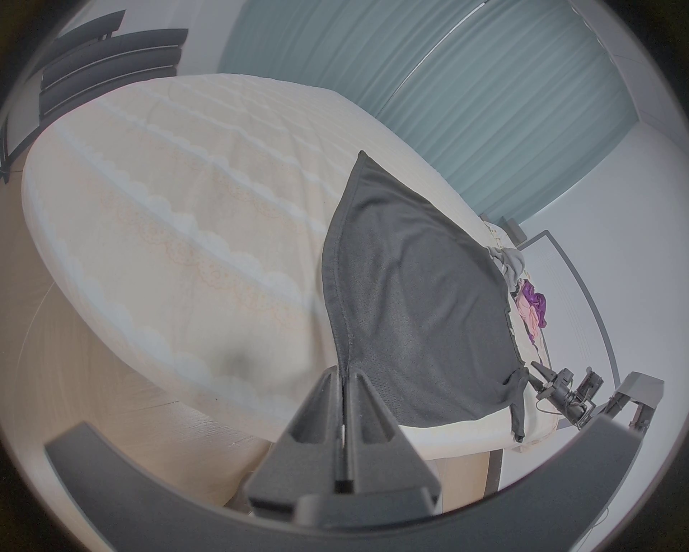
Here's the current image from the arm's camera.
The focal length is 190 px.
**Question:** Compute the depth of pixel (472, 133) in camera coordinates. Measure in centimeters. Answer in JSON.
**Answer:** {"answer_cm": 106.7}

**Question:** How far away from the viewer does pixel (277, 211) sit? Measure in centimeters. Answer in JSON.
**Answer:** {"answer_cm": 16.2}

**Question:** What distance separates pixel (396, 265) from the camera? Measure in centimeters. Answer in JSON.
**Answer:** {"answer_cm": 20.9}

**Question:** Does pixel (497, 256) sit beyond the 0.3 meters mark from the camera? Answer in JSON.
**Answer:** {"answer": true}

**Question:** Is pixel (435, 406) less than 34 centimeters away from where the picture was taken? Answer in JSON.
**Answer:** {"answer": true}

